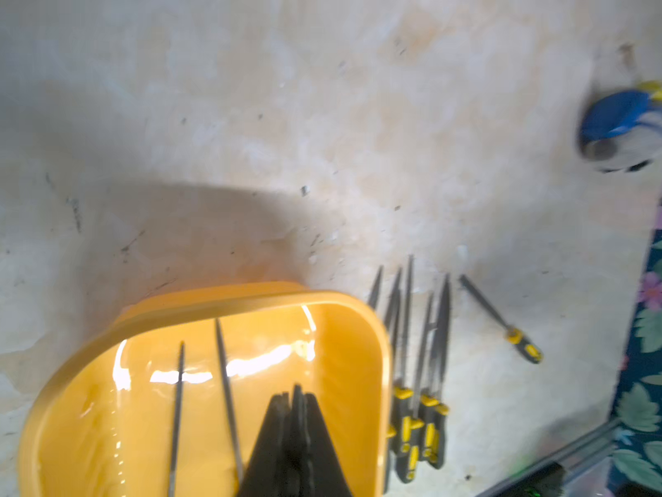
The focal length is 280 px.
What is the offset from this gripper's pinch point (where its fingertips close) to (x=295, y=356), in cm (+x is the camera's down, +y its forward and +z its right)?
(2.5, 11.1, -1.7)

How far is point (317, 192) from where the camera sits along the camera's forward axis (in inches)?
7.80

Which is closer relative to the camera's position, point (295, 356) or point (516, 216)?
point (295, 356)

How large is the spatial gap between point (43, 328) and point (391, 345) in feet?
0.806

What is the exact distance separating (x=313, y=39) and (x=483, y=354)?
335 mm

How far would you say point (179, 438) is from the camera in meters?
0.171

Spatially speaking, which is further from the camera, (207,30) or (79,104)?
(207,30)

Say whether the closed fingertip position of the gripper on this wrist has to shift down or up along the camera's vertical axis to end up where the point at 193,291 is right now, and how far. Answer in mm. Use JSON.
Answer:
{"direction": "up", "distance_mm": 26}

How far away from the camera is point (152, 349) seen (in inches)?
6.14

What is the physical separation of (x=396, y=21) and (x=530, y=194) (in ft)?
0.742

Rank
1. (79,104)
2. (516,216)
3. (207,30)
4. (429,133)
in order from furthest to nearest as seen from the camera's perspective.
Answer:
(516,216)
(429,133)
(207,30)
(79,104)

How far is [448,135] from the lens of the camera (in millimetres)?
253

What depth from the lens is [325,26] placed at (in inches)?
7.24

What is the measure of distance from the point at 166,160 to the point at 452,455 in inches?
15.74

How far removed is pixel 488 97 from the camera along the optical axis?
0.889 ft

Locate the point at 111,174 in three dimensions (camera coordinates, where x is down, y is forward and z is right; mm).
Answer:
(-37, 136, -118)

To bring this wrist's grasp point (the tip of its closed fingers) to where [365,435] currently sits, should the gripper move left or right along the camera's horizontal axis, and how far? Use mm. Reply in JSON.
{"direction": "right", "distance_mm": 32}

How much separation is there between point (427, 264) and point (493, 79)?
168 millimetres

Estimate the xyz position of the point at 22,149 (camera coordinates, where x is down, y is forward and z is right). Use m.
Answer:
(-0.045, 0.117, -0.148)

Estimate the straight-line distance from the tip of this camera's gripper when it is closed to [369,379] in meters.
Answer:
0.089

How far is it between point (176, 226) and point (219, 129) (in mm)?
60

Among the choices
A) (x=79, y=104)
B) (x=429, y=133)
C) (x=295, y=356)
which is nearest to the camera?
(x=79, y=104)

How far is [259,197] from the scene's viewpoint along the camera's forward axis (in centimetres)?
17.8

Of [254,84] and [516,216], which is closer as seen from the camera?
[254,84]

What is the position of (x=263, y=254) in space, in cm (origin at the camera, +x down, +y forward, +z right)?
(0.4, 18.5, -4.7)

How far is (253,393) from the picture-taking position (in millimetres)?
193

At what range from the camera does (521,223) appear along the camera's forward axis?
1.069 ft
